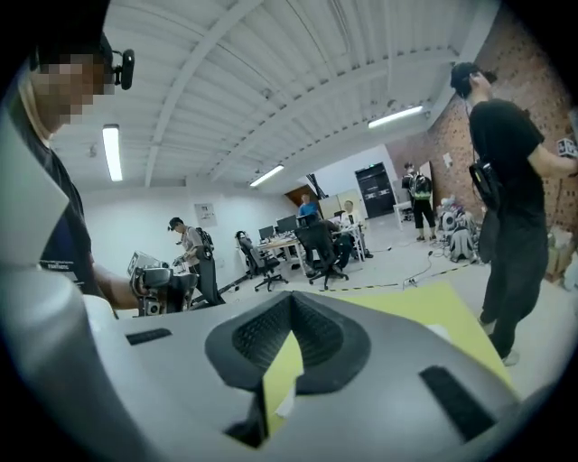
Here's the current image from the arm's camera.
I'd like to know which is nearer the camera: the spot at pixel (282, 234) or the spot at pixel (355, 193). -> The spot at pixel (282, 234)
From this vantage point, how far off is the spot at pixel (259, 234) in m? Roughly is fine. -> 4.2m
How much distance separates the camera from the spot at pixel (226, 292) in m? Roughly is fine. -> 2.9m
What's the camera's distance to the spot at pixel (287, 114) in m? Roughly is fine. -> 1.8m
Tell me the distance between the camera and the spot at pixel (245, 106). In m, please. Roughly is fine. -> 1.6m
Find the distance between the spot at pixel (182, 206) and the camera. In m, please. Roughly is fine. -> 2.7m
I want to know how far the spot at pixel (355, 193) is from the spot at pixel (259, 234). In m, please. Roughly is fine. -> 4.3m
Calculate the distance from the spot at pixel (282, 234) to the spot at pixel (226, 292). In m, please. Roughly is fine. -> 2.0m
